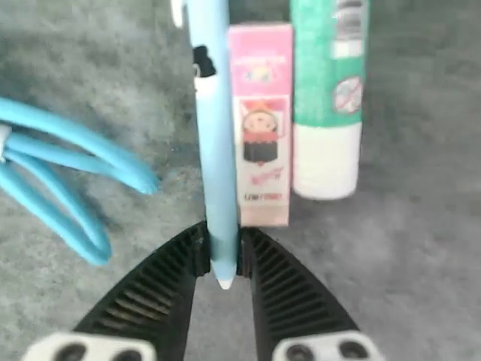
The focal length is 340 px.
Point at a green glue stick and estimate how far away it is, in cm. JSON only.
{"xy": [327, 98], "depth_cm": 9.4}
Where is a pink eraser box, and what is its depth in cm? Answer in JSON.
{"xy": [259, 128], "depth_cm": 10.0}
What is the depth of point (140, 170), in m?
0.112
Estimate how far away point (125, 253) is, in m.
0.138
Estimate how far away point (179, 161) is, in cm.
12.0
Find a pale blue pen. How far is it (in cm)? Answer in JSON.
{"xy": [214, 113], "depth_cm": 9.7}
